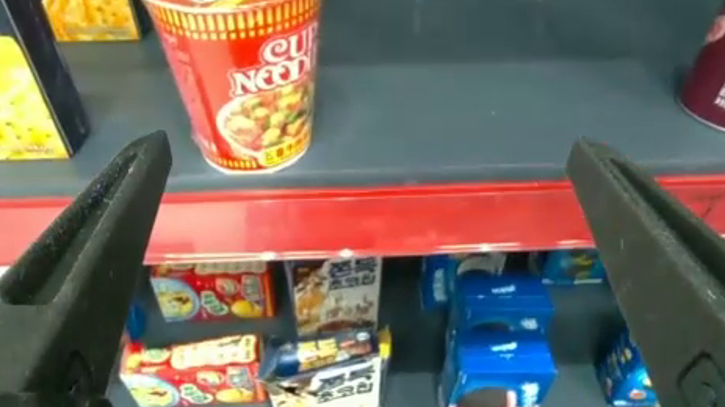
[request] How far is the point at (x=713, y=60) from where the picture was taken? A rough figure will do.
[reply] 33cm
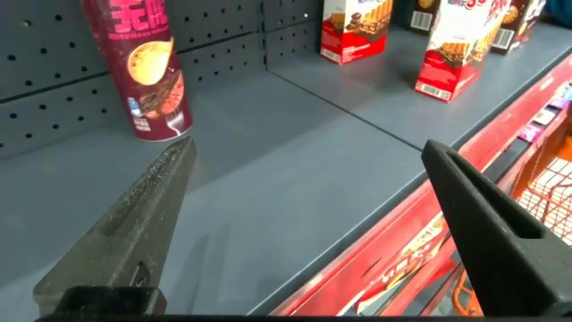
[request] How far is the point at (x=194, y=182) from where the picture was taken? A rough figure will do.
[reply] 26cm
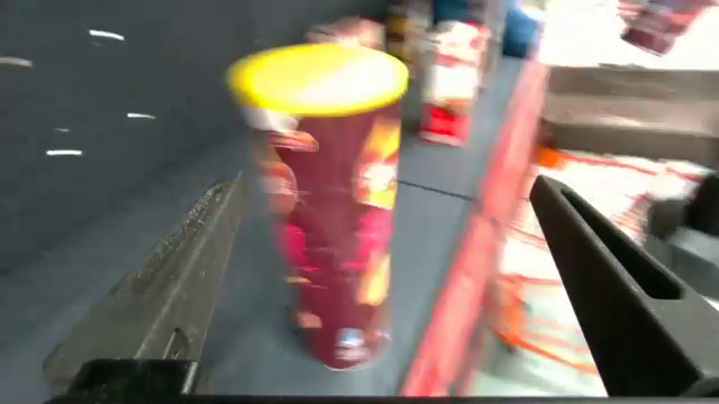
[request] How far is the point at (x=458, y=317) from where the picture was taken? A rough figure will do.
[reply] 31cm
